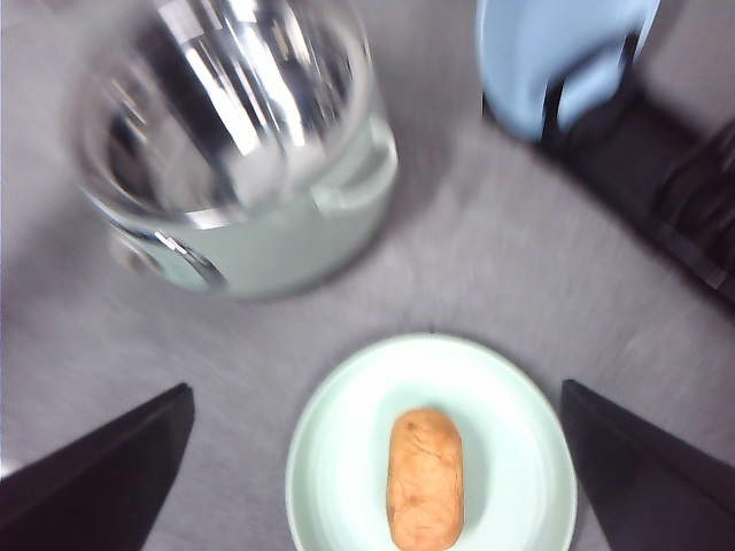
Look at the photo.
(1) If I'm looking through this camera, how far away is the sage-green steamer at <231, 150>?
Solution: approximately 0.499 m
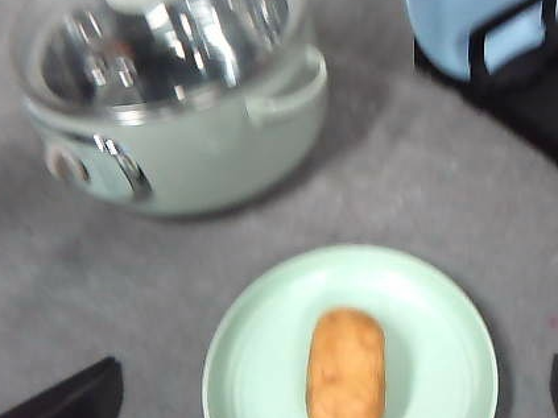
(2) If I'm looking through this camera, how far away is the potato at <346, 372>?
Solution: approximately 0.371 m
